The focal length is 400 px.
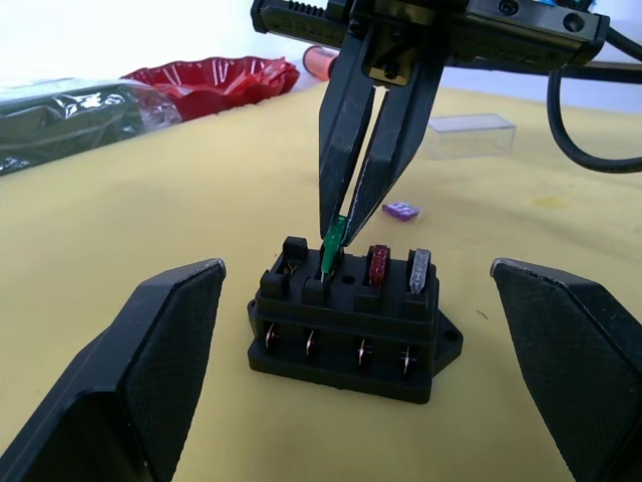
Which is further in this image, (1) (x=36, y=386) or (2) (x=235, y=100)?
(2) (x=235, y=100)

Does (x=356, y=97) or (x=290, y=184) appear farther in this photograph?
(x=290, y=184)

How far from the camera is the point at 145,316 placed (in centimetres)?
6.7

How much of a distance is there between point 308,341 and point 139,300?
0.263 ft

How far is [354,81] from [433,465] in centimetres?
12.1

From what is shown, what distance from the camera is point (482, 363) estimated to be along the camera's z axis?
0.149 metres

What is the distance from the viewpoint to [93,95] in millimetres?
388

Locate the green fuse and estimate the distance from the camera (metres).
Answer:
[333,242], 0.139 metres

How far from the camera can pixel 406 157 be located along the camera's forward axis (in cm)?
12.9

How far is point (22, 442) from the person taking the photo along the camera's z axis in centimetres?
5.0

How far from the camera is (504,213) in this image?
24.5cm

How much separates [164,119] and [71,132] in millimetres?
97

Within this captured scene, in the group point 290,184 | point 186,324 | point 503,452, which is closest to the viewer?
point 186,324

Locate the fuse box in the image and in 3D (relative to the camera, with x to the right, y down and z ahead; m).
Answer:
[353,319], at (0.011, 0.028, 0.136)

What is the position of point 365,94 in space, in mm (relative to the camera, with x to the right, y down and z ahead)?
(15, -47, 130)

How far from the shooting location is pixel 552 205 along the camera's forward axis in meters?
0.252

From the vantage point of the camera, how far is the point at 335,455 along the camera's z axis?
4.77 inches

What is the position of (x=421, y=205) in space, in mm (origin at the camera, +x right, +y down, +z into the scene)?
(65, -21, 257)

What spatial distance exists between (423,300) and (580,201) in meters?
0.190
